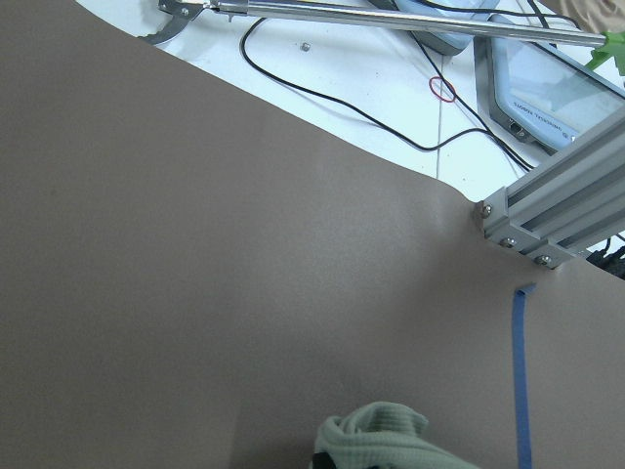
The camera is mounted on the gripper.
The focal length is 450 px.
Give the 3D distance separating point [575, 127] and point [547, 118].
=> 0.066 m
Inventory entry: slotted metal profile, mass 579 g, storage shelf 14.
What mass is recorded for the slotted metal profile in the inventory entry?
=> The recorded mass is 579 g.
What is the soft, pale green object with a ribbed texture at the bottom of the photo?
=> It appears to be a piece of cloth.
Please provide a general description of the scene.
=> The view looks across a mostly bare brown surface, with a pale green fabric item at the lower edge and a narrow blue strip on the right. A slotted metal profile is fixed near the right edge of the surface. Beyond it, a white area holds black cables, a metal rod and containers with translucent lids.
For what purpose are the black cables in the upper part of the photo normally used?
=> Such cables are normally used to carry electrical power or data between devices.
